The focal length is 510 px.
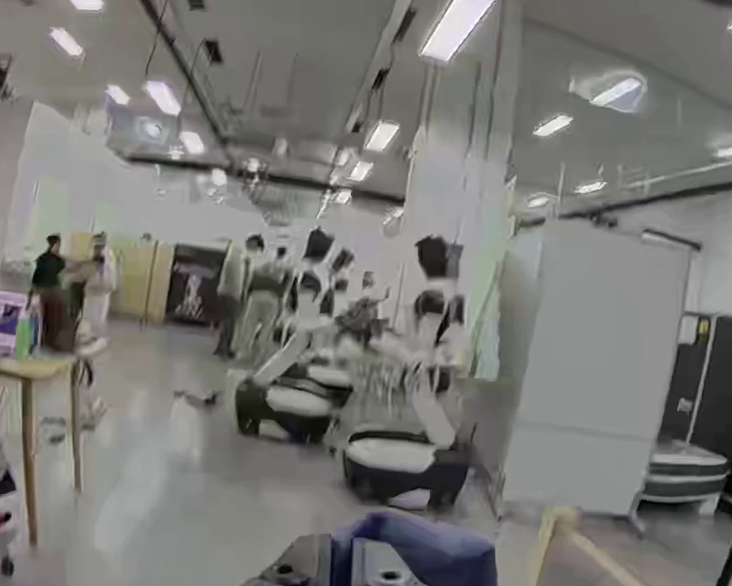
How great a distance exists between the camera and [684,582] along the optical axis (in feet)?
6.566

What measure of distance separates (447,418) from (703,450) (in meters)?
2.309

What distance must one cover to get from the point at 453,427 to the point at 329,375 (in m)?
1.293

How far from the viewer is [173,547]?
6.330 ft

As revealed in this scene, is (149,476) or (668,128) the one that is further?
(668,128)

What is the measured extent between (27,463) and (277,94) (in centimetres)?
724.1

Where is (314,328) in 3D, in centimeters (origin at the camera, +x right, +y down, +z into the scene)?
(-35.8, 24.6, 353.4)

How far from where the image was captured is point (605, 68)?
6330 mm

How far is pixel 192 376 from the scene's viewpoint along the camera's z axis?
15.684 feet

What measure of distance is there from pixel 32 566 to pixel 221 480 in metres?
1.343

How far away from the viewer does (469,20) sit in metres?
3.632

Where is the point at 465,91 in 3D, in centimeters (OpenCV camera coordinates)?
(119.7, -241.7, 580.5)

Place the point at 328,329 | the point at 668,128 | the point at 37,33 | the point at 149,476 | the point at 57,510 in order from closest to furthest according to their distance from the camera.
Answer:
the point at 57,510 < the point at 149,476 < the point at 328,329 < the point at 37,33 < the point at 668,128

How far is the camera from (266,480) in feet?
9.304

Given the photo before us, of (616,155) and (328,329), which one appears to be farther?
(616,155)

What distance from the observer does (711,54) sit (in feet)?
17.219

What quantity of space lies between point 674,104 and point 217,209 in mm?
6945

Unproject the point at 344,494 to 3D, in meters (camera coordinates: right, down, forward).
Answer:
(-0.119, 1.169, 2.832)

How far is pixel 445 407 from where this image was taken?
10.029 feet

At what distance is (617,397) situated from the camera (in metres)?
2.804

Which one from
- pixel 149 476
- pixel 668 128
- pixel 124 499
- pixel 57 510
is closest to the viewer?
pixel 57 510

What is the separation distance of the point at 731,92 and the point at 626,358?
5863 millimetres

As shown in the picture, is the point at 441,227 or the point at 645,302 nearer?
the point at 645,302
